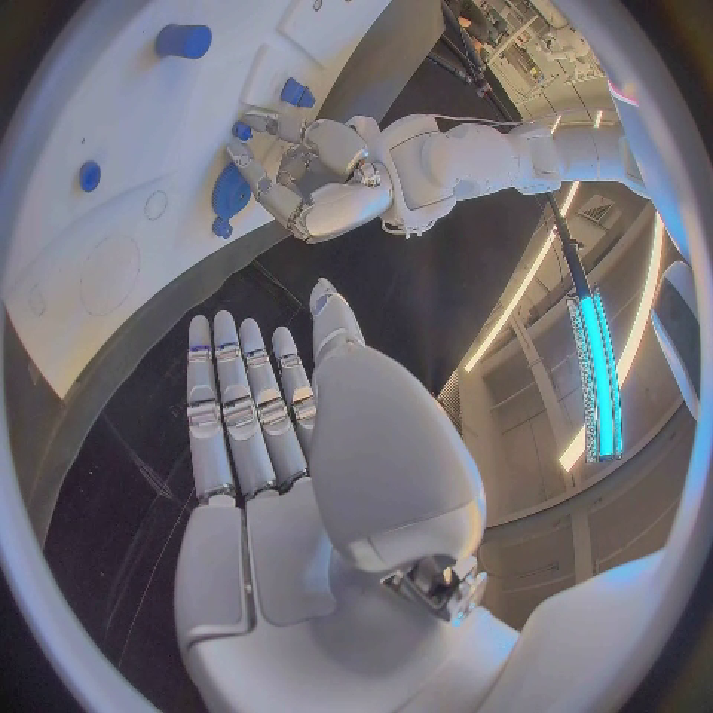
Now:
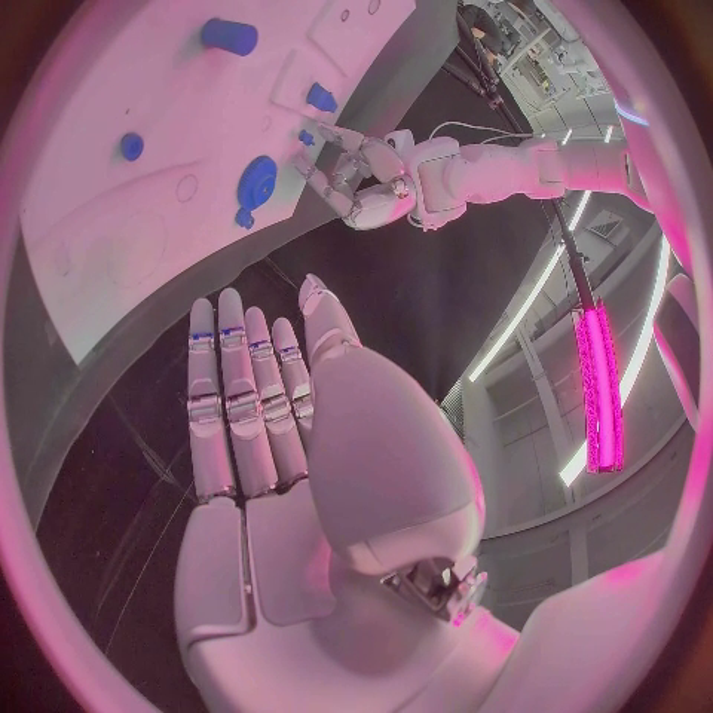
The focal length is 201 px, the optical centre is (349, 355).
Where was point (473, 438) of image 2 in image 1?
[471, 428]
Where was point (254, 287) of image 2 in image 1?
[245, 294]
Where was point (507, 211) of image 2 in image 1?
[498, 201]
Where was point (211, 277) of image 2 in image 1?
[193, 290]
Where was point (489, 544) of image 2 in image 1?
[492, 531]
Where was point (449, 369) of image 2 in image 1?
[445, 361]
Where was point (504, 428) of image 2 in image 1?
[502, 416]
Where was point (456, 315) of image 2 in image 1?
[450, 307]
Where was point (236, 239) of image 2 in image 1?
[216, 250]
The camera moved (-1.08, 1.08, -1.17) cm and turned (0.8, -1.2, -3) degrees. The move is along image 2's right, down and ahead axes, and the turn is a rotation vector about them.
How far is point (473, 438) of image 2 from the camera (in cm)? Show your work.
In image 1: (471, 428)
Lens distortion: too large to triangulate
Depth ≈ 167.8 cm
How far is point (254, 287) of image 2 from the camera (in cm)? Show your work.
In image 1: (245, 294)
Lens distortion: too large to triangulate
Depth ≈ 92.0 cm
